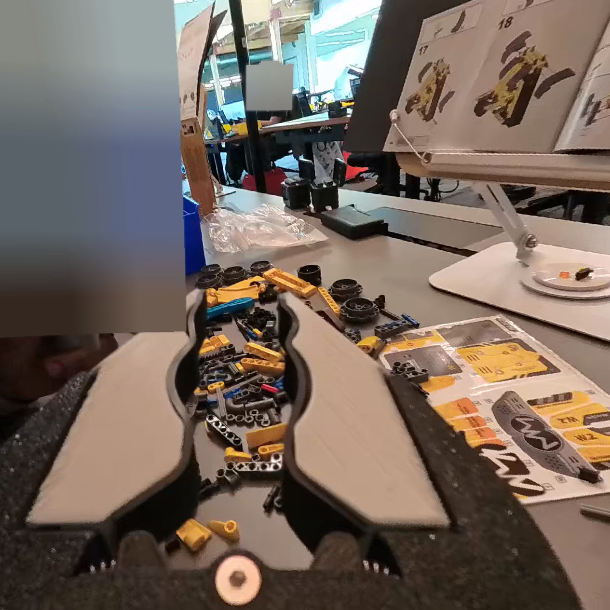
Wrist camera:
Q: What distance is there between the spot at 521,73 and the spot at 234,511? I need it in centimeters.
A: 39.3 cm
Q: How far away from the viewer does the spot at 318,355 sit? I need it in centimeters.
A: 10.2 cm
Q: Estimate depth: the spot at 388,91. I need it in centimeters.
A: 48.6 cm
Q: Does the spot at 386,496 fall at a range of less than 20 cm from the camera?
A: Yes
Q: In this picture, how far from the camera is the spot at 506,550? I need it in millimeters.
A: 62 mm
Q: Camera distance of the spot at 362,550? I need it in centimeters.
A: 6.3 cm
